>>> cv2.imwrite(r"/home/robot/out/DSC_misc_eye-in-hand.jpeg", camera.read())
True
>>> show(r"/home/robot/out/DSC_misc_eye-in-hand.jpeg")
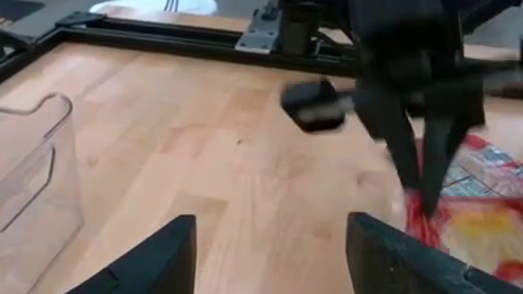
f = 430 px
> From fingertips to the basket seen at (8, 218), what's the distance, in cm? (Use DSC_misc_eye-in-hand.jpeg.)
21.1 cm
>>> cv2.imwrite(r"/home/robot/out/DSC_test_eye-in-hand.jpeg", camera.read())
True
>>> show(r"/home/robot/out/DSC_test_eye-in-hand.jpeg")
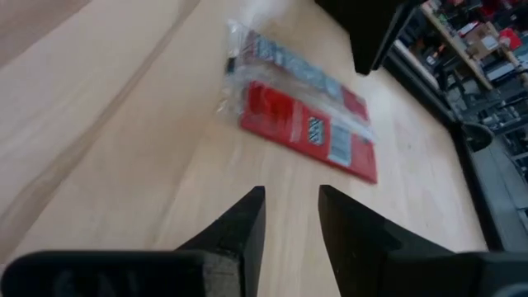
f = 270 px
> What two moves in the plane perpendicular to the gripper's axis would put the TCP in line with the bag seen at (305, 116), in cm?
right 2.5 cm, up 0.0 cm
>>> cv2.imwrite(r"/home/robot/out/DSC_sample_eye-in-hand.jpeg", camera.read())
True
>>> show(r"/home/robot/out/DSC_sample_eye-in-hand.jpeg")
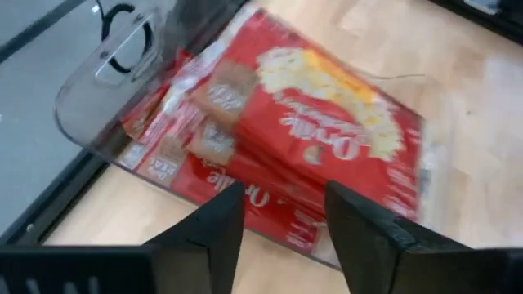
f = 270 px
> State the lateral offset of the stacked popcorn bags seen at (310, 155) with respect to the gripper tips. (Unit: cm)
right 1.8 cm
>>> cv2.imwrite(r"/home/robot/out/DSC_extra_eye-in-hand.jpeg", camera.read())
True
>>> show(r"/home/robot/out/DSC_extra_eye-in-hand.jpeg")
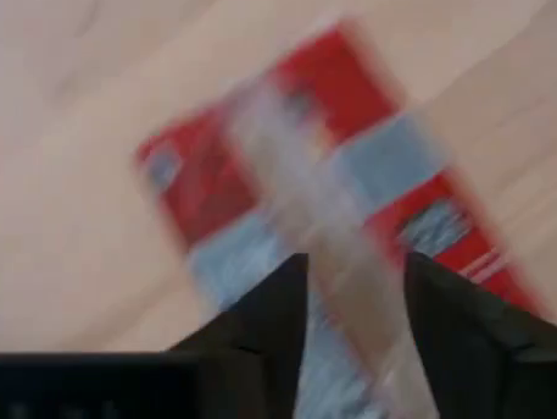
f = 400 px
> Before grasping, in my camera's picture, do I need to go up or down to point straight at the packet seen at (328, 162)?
up
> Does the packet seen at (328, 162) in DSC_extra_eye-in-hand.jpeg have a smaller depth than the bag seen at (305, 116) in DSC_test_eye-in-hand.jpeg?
yes
